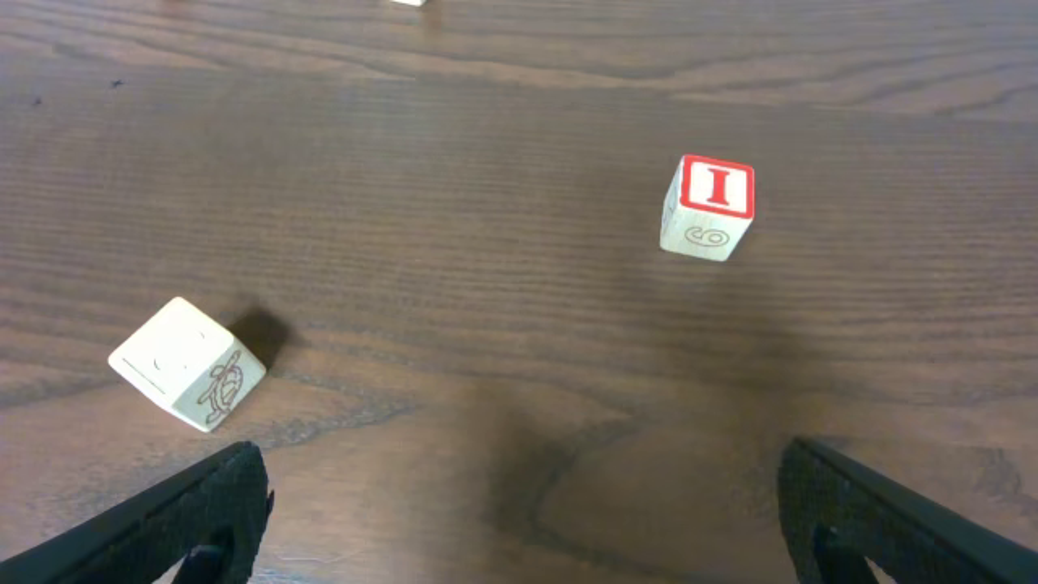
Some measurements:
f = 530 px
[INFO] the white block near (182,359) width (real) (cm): 4.0
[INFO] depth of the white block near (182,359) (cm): 16.9
